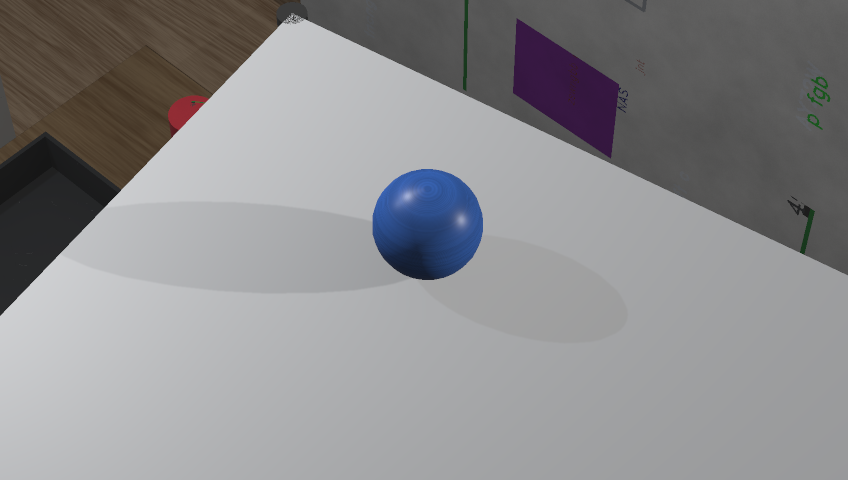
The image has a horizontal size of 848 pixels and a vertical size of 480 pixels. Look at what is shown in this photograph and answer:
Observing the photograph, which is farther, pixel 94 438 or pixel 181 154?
pixel 181 154

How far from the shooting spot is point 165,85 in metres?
1.50

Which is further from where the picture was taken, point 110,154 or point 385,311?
point 110,154

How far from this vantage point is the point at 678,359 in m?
0.69

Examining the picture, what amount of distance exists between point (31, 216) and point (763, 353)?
0.84 meters

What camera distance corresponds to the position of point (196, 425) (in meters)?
0.67

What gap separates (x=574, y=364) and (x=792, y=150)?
680 millimetres

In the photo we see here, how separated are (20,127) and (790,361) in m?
1.93

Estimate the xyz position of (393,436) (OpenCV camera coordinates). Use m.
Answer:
(-0.010, 0.067, 0.667)

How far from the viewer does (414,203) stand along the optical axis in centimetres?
68.1

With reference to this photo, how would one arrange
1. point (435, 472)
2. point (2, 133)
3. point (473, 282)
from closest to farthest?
point (435, 472)
point (473, 282)
point (2, 133)

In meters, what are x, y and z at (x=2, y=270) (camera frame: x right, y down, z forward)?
(-0.300, 0.022, 1.389)

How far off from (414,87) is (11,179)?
717 millimetres

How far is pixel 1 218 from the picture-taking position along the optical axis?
1.42 m

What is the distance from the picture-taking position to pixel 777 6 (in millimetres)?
1250

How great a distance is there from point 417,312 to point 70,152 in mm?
763

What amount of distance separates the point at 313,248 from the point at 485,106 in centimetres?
9.5

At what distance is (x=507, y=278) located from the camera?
0.71 meters

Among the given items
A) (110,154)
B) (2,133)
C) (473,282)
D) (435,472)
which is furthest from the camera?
(2,133)

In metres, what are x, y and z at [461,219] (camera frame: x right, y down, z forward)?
(0.013, -0.007, 0.683)

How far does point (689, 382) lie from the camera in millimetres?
680

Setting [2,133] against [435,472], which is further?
[2,133]

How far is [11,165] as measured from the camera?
1.41m
